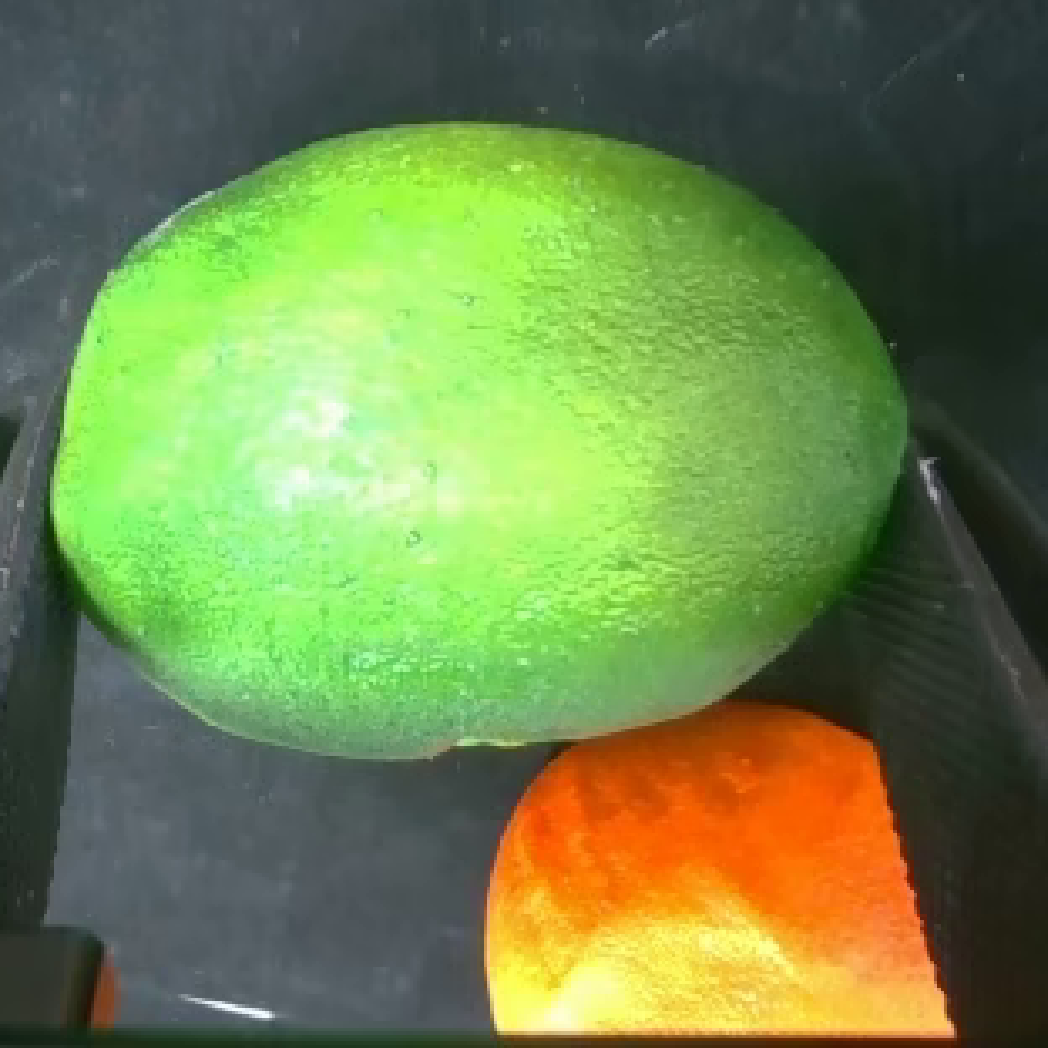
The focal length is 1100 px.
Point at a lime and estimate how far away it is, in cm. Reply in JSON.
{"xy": [478, 434], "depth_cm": 8.4}
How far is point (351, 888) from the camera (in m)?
0.19
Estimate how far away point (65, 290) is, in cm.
12.9
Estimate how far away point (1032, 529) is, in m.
0.10
